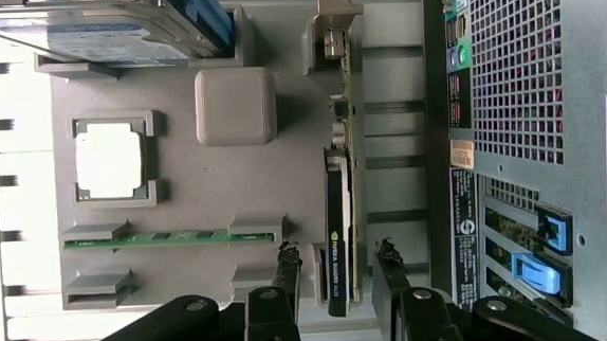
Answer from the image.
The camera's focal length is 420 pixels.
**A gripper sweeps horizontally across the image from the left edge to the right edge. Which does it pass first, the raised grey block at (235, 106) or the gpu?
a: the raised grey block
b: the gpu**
a: the raised grey block

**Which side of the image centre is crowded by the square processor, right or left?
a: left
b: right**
a: left

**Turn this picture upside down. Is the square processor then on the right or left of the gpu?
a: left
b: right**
b: right

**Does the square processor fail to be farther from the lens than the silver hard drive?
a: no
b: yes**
a: no

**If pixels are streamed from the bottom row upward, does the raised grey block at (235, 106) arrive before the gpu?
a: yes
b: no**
b: no

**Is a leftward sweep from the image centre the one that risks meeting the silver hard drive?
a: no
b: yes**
b: yes

